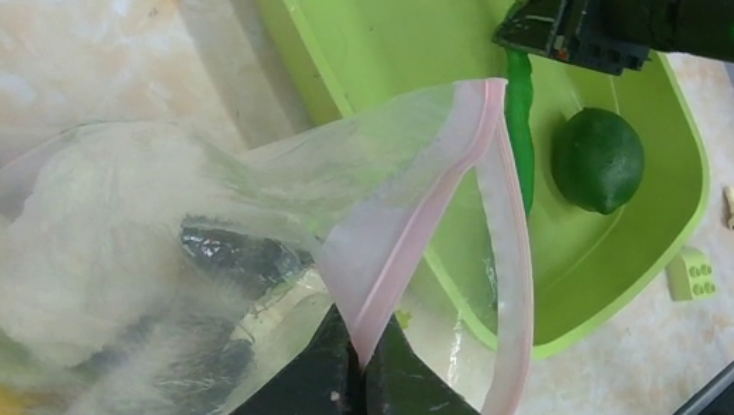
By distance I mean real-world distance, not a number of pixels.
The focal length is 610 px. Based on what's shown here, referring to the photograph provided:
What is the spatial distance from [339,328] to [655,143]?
45.4cm

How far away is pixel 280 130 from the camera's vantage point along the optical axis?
1.352ft

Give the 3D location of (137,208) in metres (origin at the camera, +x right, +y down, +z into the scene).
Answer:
(-0.100, 0.000, 0.264)

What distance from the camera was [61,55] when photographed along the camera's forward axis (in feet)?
1.180

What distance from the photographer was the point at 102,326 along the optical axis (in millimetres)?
277

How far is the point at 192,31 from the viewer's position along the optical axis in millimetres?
399

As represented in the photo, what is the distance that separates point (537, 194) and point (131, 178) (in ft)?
1.099

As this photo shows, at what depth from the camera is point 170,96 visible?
1.258ft

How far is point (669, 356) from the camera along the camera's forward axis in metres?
0.534

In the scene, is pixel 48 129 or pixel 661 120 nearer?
pixel 48 129

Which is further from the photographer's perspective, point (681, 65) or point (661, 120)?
point (681, 65)

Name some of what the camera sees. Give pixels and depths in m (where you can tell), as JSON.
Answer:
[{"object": "zip-top bag", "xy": [78, 218], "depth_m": 0.269}, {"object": "zipper", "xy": [415, 237]}]

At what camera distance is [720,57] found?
34.0 cm

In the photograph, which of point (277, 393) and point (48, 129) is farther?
point (48, 129)

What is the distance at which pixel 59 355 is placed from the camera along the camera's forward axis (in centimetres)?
28.3

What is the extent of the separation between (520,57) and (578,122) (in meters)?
0.068

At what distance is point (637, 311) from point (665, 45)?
252 millimetres

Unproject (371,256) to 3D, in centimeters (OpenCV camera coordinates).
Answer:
(0.1, 1.0, 12.3)
